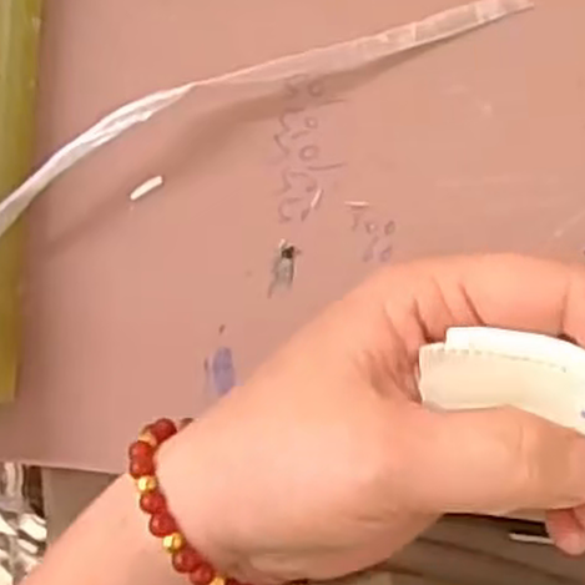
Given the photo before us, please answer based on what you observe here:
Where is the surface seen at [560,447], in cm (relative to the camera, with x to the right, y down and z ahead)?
(5.9, 3.4, 20.9)

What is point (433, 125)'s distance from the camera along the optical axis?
0.30m

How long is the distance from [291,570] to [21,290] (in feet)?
0.46

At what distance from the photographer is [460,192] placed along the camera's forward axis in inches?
11.75

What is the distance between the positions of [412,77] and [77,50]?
11.4cm

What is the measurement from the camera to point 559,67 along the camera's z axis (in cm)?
29.1

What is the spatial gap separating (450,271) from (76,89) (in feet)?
0.53

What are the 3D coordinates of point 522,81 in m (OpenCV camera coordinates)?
(0.072, -0.066, 0.293)

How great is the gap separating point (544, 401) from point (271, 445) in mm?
65

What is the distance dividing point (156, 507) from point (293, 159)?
0.12 metres

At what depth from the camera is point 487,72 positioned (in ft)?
0.97

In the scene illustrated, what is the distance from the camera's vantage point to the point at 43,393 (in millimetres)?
338

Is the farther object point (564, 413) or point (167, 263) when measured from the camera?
point (167, 263)

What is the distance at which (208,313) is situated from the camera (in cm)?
32.3

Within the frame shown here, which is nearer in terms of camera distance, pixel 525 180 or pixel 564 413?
pixel 564 413

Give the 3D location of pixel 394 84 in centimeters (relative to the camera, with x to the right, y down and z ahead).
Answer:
(3.3, -6.7, 30.0)

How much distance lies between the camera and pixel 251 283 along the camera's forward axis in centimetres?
31.6

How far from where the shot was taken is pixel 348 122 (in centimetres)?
30.6

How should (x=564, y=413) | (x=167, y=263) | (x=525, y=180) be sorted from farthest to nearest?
(x=167, y=263)
(x=525, y=180)
(x=564, y=413)

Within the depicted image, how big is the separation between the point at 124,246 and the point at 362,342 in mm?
130

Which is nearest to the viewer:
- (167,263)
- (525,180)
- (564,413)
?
(564,413)

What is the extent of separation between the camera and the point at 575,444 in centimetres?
21.5
